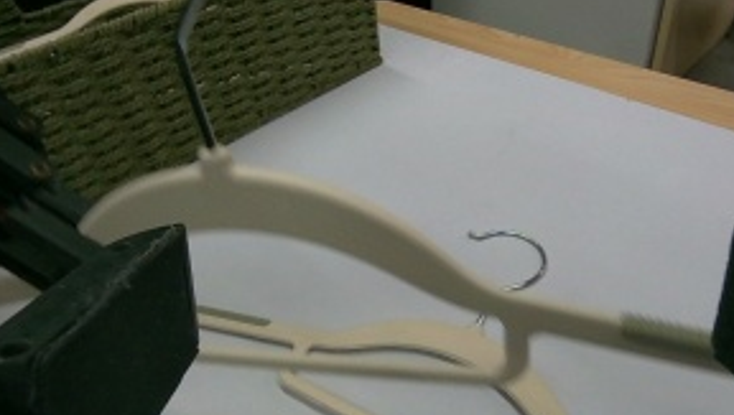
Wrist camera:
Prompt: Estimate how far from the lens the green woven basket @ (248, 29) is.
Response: roughly 429 mm

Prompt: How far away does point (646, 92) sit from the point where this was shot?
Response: roughly 473 mm

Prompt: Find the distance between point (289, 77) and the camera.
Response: roughly 470 mm

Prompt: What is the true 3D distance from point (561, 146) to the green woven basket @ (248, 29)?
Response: roughly 252 mm

